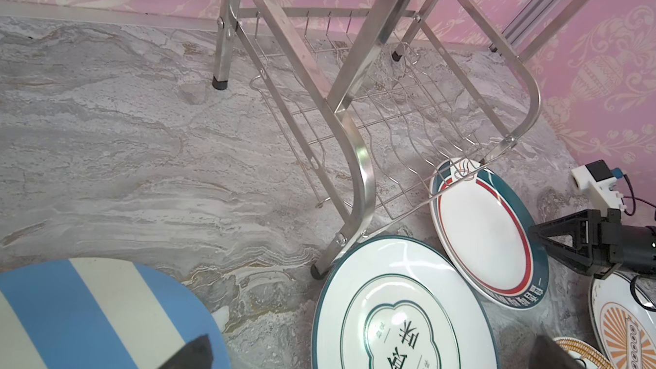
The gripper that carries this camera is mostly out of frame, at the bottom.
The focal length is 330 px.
**Is the gripper going to be short of the cloud-outline plate at pixel (x=404, y=346) even after moving 90 mm in the direction it points? True or false?**
true

**what's the in-plane offset to the striped plate at pixel (x=32, y=361) from the tool tip's line
In mm, please.**
Move 209 mm left and 107 mm down.

**Robot, how far forward along the approach axis is the striped plate at pixel (x=32, y=361) from your fingertips? In mm, please.**
Looks like 74 mm.

**Do I correct left or right to get aligned with the cloud-outline plate at pixel (x=404, y=346)?**
The answer is right.

